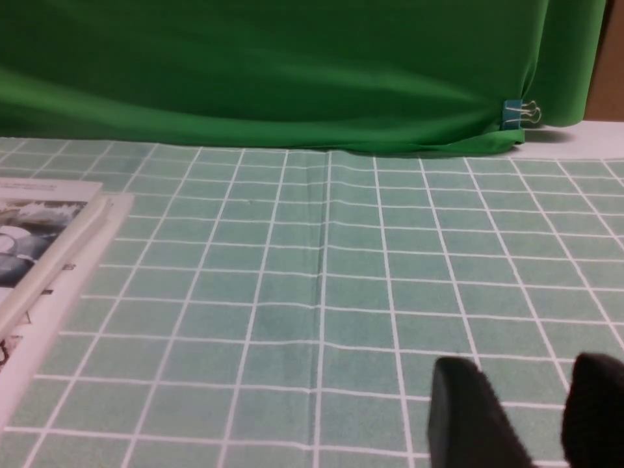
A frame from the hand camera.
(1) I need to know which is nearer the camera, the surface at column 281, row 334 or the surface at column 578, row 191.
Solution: The surface at column 281, row 334.
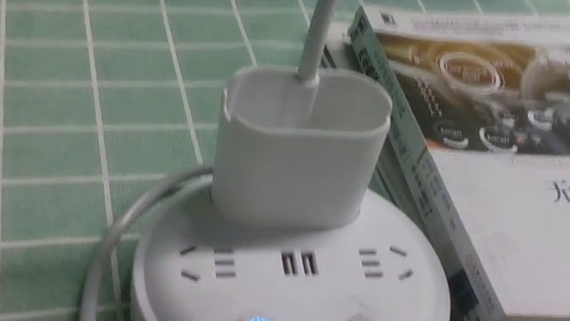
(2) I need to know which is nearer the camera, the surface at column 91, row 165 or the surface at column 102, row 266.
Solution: The surface at column 102, row 266.
